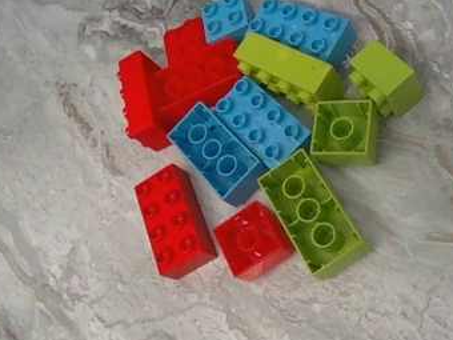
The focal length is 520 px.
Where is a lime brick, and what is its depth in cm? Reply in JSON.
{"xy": [321, 230], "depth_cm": 27.6}
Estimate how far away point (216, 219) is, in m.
0.32
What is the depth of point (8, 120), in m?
0.45
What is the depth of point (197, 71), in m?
0.35
